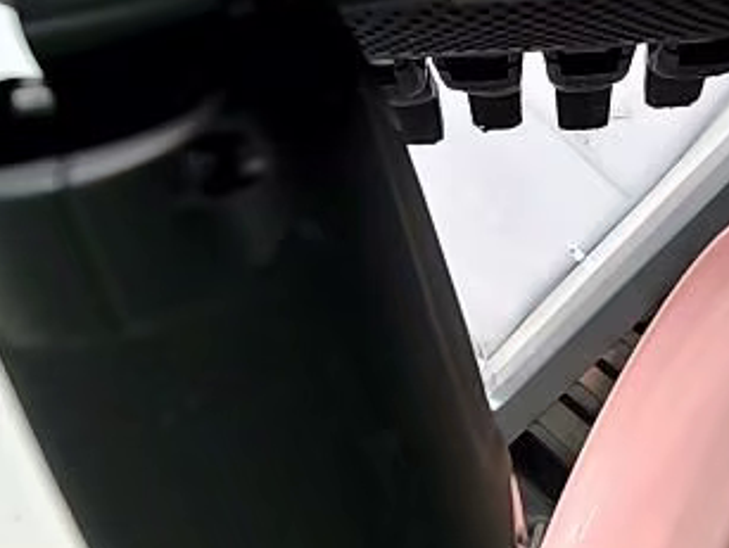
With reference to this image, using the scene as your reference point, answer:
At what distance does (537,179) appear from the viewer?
461 mm

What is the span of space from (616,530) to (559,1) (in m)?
0.24

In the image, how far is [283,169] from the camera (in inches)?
2.05

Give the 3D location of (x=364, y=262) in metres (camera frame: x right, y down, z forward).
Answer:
(0.000, -0.001, 0.057)

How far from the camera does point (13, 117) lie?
54mm

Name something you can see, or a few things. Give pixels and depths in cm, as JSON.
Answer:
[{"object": "pink dish", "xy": [701, 480], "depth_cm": 22.0}]

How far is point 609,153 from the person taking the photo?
43.9 cm

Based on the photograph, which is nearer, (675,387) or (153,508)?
(153,508)

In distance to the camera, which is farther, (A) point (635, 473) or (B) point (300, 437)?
(A) point (635, 473)

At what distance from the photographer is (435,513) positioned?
6.3 centimetres

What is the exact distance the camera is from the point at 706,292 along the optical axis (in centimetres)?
24.6

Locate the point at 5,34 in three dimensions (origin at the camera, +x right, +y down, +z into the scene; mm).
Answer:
(-238, -164, 550)

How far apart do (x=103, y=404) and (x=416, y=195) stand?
3.0 cm

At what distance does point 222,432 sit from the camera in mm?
55

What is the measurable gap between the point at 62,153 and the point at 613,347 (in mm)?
278

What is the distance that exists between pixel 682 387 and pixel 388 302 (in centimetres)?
22.8

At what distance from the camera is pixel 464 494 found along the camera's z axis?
6.6cm
